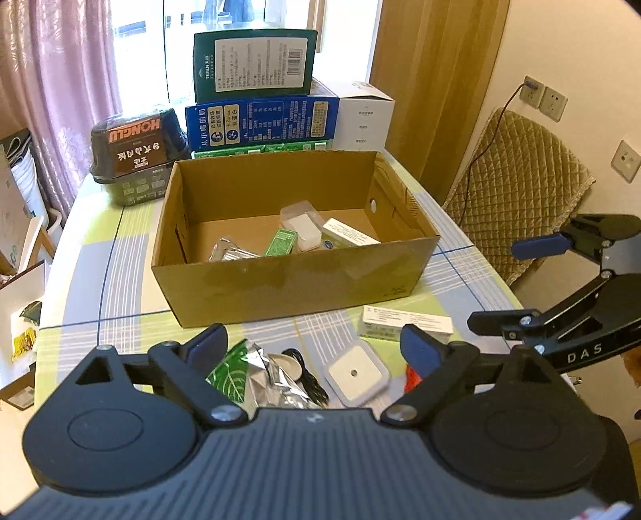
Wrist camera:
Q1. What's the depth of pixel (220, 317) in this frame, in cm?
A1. 36 cm

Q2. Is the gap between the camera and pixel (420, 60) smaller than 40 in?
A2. yes

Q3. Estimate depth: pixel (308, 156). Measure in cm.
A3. 46 cm

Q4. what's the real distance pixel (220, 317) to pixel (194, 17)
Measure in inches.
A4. 74 in

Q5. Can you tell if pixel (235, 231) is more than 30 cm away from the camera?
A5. yes

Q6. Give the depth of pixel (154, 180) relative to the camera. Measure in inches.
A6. 20 in

